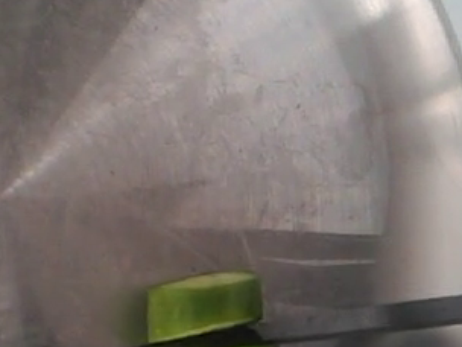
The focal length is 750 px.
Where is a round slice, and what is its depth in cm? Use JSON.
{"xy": [192, 305], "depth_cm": 15.7}
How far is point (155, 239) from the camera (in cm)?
18.1
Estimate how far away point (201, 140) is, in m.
0.189
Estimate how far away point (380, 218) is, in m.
0.202
